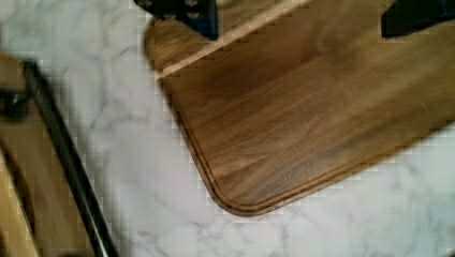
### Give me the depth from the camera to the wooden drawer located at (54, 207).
389 mm

